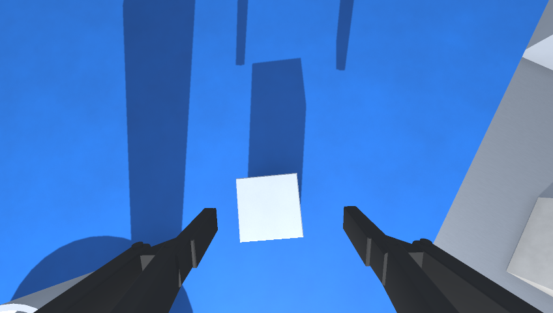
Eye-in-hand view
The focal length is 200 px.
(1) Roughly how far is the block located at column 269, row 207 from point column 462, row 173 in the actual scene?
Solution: 7.7 inches
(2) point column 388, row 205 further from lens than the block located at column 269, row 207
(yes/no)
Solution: yes
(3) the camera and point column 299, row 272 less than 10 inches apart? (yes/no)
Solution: yes
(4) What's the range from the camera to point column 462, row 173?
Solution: 7.7 inches
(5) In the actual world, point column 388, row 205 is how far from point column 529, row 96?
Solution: 52.8 inches
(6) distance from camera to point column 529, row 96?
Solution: 36.8 inches
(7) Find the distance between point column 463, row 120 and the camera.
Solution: 8.0 inches
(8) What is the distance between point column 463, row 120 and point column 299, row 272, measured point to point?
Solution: 8.8 inches
